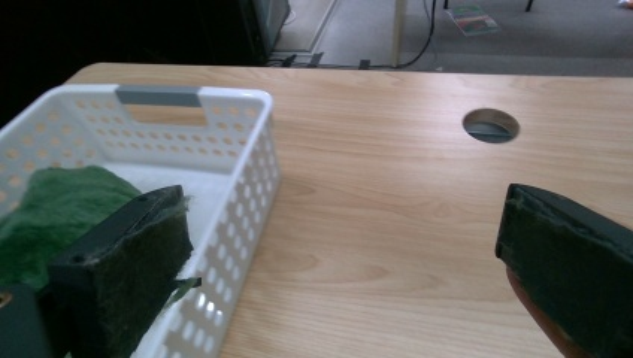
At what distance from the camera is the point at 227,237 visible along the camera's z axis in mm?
193

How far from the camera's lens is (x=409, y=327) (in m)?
0.20

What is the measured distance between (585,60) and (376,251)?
163.5 centimetres

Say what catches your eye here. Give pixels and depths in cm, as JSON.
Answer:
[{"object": "cloth", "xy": [52, 217], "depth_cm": 19.4}, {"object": "basket", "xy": [254, 149], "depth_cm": 21.2}]

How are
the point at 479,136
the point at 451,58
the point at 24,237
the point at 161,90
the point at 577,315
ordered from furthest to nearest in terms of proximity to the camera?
the point at 451,58
the point at 479,136
the point at 161,90
the point at 24,237
the point at 577,315

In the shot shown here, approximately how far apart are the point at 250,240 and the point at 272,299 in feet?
0.14

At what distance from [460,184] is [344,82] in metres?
0.18

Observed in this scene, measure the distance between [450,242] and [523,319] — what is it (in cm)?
6.2

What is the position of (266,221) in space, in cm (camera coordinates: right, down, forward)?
(-3.9, 3.4, 26.0)

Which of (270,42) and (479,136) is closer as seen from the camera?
(479,136)

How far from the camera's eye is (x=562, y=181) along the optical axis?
0.25 metres

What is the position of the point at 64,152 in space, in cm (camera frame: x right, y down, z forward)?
(-22.5, -2.3, 28.9)

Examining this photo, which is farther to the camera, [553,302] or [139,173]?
[139,173]

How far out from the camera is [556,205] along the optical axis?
0.07 m

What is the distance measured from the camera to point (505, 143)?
28.3 cm

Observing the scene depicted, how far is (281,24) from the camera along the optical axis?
1.77 metres

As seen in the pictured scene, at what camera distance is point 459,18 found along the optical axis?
1.68 m

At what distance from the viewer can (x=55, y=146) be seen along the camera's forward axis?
0.28 m
